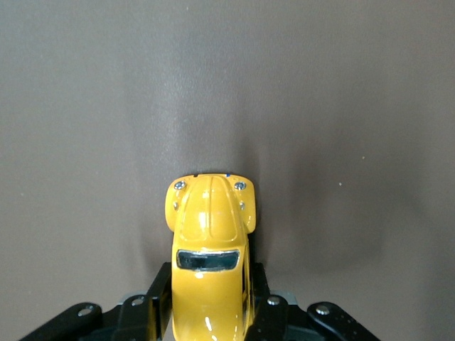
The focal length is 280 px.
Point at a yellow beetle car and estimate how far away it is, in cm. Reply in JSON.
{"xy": [210, 207], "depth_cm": 13.0}
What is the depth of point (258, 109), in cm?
15.1
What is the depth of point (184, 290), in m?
0.124
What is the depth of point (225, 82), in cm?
15.0
